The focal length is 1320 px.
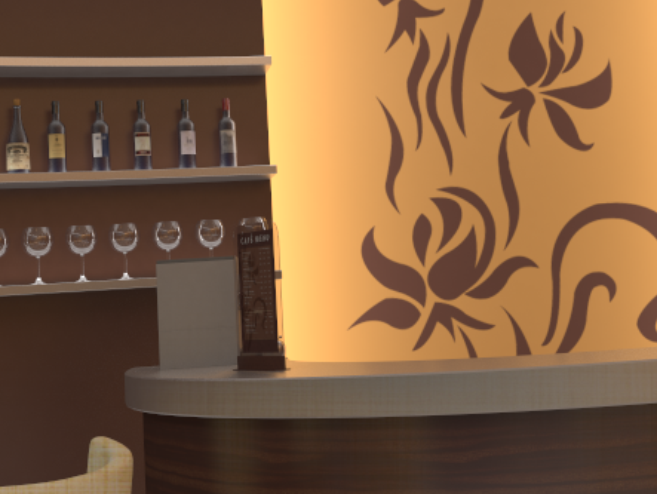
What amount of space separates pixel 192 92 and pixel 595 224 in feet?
6.81

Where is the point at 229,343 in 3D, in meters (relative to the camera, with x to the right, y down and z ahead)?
(-0.31, 0.30, 4.22)

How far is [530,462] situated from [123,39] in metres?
3.06

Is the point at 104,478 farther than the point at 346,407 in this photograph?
No

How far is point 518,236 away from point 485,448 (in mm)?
3280

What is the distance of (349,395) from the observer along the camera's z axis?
3.22 m

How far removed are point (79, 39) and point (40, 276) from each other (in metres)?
0.97

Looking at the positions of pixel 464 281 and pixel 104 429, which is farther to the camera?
pixel 464 281

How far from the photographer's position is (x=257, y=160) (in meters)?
5.57

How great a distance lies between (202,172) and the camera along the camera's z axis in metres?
5.28

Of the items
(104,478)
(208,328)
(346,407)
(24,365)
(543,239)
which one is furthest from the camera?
(543,239)

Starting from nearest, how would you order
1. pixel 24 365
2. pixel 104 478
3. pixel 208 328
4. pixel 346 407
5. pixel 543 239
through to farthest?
1. pixel 104 478
2. pixel 346 407
3. pixel 208 328
4. pixel 24 365
5. pixel 543 239

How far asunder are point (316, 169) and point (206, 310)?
2.24 metres

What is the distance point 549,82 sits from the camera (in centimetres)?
633

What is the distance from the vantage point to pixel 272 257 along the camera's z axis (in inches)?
147

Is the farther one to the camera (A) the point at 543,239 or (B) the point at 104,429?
(A) the point at 543,239

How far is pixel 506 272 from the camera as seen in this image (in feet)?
20.7

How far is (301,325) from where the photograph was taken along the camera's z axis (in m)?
6.34

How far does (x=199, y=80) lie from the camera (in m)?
5.55

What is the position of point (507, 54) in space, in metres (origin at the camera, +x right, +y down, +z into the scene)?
(0.87, -0.94, 6.34)

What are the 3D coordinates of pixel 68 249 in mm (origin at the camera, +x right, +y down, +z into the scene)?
(-1003, 5, 5277)

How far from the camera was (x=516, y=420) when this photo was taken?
310cm

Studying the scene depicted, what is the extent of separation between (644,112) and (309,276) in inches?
71.5
